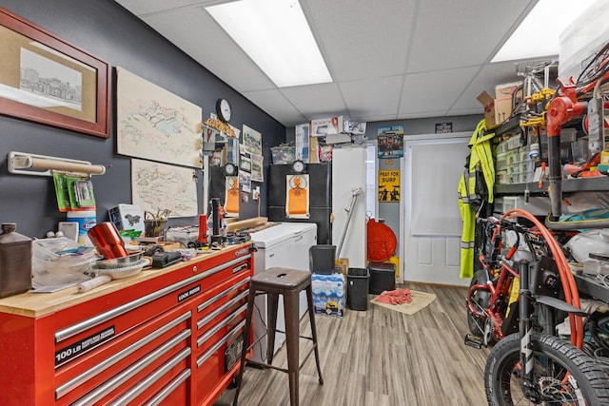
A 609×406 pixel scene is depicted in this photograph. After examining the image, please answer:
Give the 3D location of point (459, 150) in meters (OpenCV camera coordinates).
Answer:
(2.19, -0.74, 3.74)

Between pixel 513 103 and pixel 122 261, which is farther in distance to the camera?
pixel 513 103

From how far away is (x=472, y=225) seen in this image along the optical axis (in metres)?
3.16

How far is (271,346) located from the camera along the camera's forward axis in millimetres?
1878

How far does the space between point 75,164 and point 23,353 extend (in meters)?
0.86

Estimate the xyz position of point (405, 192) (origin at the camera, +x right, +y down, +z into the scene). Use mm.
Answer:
(1507, -156, 3932)

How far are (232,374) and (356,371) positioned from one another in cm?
88

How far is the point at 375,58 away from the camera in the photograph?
85.3 inches

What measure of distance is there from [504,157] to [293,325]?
274 cm

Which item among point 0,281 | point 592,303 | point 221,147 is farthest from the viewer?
point 221,147

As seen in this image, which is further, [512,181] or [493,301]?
[512,181]

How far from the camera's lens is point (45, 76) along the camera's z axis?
47.5 inches

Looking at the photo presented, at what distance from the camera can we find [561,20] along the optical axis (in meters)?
1.72

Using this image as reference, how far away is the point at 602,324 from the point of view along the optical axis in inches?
46.1

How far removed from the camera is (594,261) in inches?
45.2

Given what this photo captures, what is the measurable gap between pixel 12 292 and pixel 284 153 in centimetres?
316

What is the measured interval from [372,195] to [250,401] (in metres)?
3.08

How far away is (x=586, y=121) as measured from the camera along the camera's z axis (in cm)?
137

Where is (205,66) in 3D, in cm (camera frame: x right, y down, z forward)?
(-86, -118, 228)

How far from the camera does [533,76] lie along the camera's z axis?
2125 mm

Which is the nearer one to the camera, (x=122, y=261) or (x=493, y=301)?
(x=122, y=261)

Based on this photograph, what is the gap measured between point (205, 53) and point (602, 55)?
2374mm

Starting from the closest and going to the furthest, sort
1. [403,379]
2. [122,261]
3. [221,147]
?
[122,261], [403,379], [221,147]
